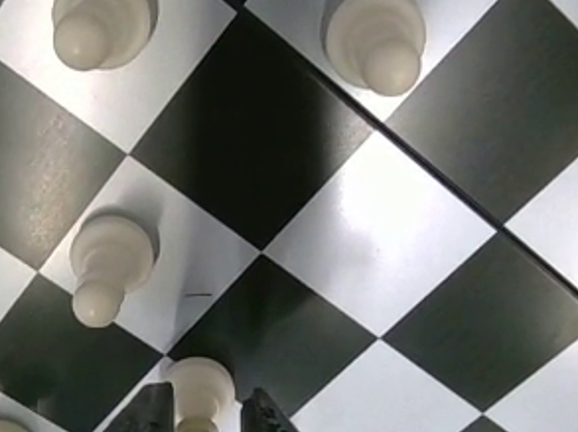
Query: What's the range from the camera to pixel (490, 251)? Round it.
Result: Estimated at 15cm.
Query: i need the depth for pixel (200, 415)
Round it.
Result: I'd estimate 15cm.
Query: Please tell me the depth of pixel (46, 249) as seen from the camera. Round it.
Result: Its depth is about 15cm.
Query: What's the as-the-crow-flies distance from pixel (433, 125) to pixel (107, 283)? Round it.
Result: Estimated: 6cm.
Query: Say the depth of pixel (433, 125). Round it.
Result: I'd estimate 14cm.
